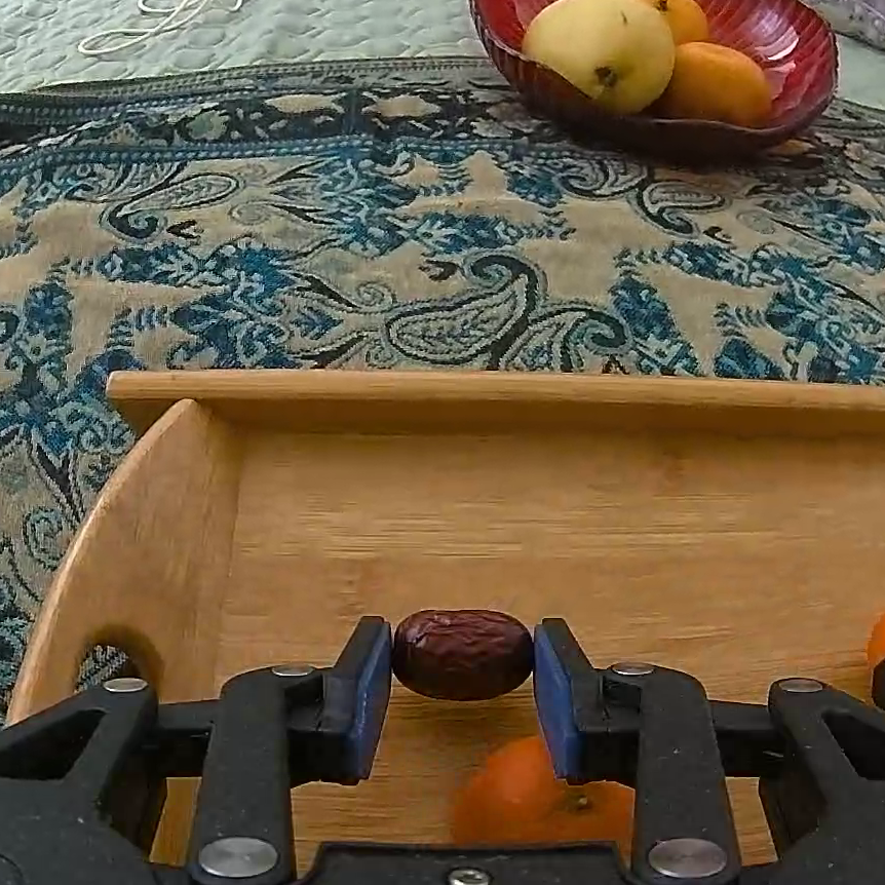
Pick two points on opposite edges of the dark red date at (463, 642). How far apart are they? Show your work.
Physical size ≈ 1.9 cm
Endpoints: (463, 610), (463, 701)
Size in pixels = 701 − 610 = 91 px
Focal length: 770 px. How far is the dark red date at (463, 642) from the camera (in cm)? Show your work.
Depth = focal length × physical size / size in pixels = 770 × 1.9 / 91 = 16.1 cm
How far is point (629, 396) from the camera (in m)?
0.220
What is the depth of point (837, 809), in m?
0.063
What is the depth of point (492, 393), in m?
0.217
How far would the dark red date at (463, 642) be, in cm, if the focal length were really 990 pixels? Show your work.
Depth = focal length × physical size / size in pixels = 990 × 1.9 / 91 = 20.7 cm
